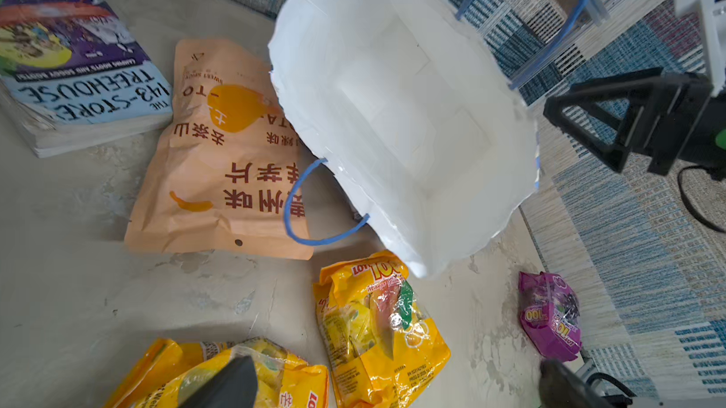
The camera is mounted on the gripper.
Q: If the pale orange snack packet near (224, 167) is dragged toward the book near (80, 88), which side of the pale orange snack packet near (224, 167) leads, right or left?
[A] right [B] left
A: B
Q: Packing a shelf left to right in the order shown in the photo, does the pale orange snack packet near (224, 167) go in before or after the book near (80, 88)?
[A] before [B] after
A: B
